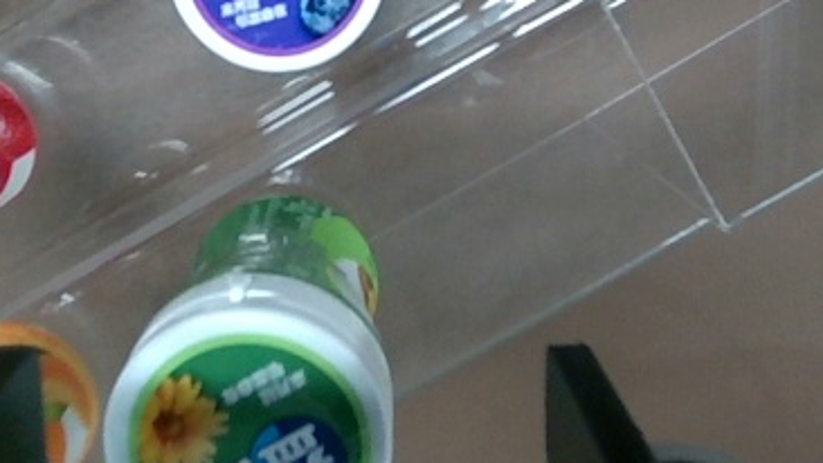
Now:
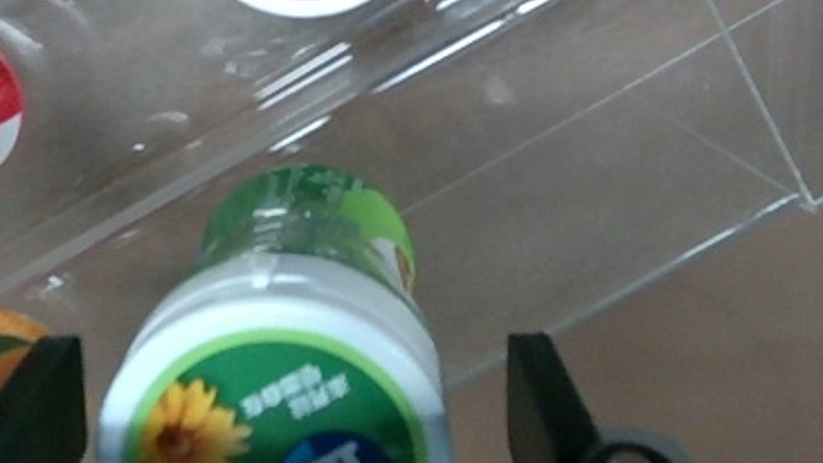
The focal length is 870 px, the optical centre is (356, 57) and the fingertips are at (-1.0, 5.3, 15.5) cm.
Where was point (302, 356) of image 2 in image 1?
[269, 355]
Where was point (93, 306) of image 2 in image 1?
[100, 319]
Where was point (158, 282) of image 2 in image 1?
[156, 296]
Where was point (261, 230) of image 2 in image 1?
[245, 252]
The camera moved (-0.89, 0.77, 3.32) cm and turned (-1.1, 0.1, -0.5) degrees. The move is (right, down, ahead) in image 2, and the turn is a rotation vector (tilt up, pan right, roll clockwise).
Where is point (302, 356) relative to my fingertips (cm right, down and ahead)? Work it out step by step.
Same point in image 1: (269, 355)
Lens distortion: small
With the camera's turn undone = (269, 355) rotated by (1.1, -0.1, 0.5) degrees = (266, 336)
Parallax in x = 266 - 302 = -36 px
Pixels from centre = 266 - 356 = -90 px
Depth = (focal length · move right - pixels from centre · move ahead) / parallax = (870 · (-0.89) - (-90) · 3.32) / (-36) = (-774.3 - (-298.8)) / (-36) = -475.5 / (-36) = 13.2 cm
Right of the camera = (x - centre x) · depth / focal length = (302 - 356) · 13.2 / 870 = -0.8 cm
Down from the camera = (y - centre y) · depth / focal length = (356 - 57) · 13.2 / 870 = 4.5 cm
Offset = (right, down, depth) - fingertips = (-0.8, 4.5, 13.2) - (-1.0, 5.3, 15.5) = (0.2, -0.8, -2.3) cm
Between the fingers? maybe
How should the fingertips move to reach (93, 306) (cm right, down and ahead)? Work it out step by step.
Same point in image 1: (100, 319)
Lens distortion: small
With the camera's turn undone = (100, 319) rotated by (1.1, -0.1, 0.5) degrees = (98, 299)
Parallax in y = 299 - 306 = -7 px, too small to triangulate
Estimated depth ≈ 22.5 cm
Right of the camera = (x - centre x) · depth / focal length = (93 - 356) · 22.5 / 870 = -6.8 cm
Down from the camera = (y - centre y) · depth / focal length = (306 - 57) · 22.5 / 870 = 6.4 cm
Offset = (right, down, depth) - fingertips = (-6.8, 6.4, 22.5) - (-1.0, 5.3, 15.5) = (-5.8, 1.1, 7.0) cm
Between the fingers? no
